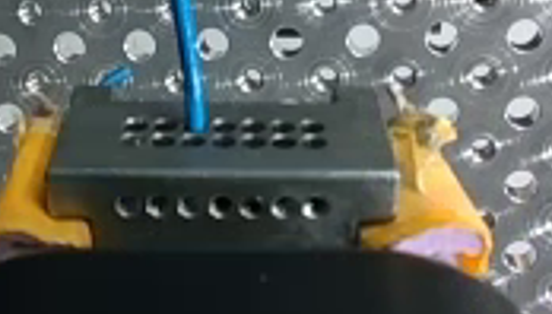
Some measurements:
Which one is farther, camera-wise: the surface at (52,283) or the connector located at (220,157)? the connector located at (220,157)
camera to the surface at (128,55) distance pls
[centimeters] approx. 26.1 centimeters
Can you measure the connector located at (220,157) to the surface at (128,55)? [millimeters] approx. 147 millimeters
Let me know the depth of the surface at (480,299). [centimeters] approx. 8.6 centimeters
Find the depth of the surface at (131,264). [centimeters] approx. 8.7 centimeters
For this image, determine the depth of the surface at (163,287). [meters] approx. 0.084 meters
